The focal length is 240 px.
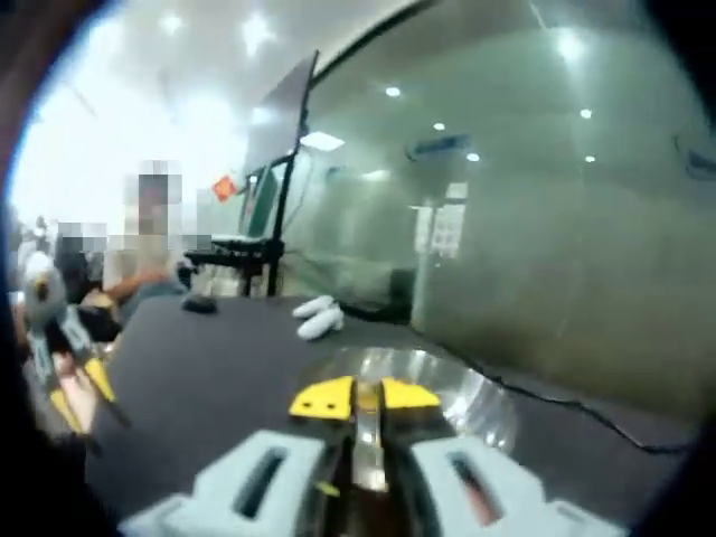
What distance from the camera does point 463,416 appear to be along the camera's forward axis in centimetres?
18.4

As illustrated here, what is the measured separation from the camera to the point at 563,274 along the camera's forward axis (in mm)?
349

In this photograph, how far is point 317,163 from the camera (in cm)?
122.1

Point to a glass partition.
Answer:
[536,224]

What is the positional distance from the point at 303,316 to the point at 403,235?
0.382 meters

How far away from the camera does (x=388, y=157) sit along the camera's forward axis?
0.766m

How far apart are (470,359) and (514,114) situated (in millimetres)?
600

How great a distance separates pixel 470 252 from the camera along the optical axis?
53.8cm

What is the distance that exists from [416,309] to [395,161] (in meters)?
0.494

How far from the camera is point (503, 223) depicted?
462 mm

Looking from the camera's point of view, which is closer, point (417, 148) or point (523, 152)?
point (523, 152)

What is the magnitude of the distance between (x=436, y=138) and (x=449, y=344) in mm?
590

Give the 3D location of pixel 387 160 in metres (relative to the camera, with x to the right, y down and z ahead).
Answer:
(0.073, -0.391, 0.770)

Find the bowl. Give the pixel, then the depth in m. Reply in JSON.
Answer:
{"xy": [470, 397], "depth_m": 0.202}

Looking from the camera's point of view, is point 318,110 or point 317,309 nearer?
point 317,309

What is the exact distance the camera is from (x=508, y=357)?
1.439 ft

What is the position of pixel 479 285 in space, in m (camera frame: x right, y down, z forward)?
(0.268, 0.036, 0.517)

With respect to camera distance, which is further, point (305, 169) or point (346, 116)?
point (305, 169)

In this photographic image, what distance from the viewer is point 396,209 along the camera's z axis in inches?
29.12
